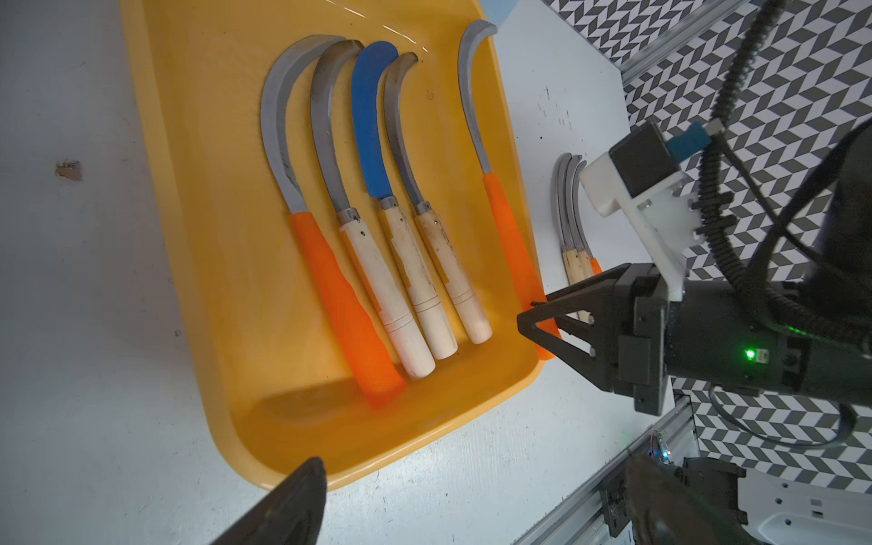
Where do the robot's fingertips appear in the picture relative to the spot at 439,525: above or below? Above.
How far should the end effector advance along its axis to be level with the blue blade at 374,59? 26.7 centimeters.
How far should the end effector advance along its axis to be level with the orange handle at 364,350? 12.2 centimeters.
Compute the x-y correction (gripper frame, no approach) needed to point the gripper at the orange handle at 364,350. 6.6 centimeters left; 5.7 centimeters down.
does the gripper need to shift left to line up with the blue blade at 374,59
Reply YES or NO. YES.
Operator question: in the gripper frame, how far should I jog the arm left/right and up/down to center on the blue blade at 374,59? 7.1 centimeters left; 13.4 centimeters up.
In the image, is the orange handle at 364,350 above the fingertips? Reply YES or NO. YES.
